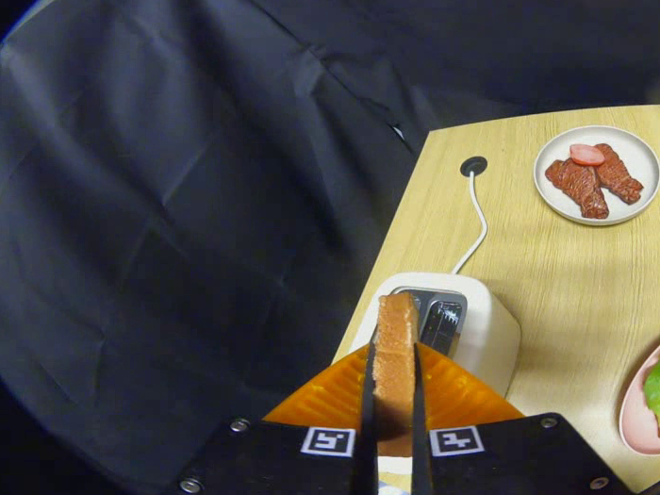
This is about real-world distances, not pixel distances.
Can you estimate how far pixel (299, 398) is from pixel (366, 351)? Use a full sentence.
Pixel (299, 398) lies at a distance from pixel (366, 351) of about 4 centimeters.
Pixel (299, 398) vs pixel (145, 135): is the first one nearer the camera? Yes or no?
Yes
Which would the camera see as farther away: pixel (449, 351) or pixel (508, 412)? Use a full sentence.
Between pixel (449, 351) and pixel (508, 412), the object deeper in the scene is pixel (449, 351).
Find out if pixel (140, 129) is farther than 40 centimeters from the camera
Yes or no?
Yes
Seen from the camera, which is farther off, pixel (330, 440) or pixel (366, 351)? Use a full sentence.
Depth comparison of pixel (330, 440) and pixel (366, 351): the farther is pixel (366, 351).
